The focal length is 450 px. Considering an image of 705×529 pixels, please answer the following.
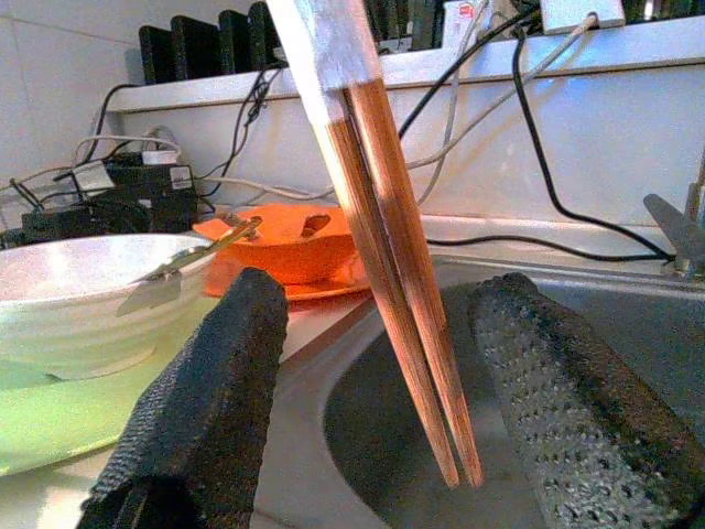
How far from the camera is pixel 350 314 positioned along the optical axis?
1.196ft

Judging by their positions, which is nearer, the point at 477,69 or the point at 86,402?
the point at 86,402

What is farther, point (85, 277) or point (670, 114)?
point (670, 114)

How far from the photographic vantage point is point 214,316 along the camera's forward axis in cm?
7.8

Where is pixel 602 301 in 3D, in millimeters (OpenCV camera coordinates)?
(240, 41, 417)

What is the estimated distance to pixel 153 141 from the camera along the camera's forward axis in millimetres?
757

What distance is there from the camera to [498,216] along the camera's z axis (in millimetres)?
540

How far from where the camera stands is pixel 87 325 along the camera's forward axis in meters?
0.211

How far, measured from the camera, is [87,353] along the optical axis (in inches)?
8.75

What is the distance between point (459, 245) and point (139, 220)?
456mm

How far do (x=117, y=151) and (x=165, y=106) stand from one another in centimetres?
12.0

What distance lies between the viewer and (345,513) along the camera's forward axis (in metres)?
0.170

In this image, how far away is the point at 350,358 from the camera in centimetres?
30.0

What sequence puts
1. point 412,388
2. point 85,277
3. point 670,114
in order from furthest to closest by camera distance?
1. point 670,114
2. point 85,277
3. point 412,388

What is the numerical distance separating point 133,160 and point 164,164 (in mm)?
54

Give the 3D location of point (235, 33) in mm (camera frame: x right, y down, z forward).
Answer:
(-186, -364, 711)

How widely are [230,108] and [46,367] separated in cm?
55.5

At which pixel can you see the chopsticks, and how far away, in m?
(403, 297), 0.097 m
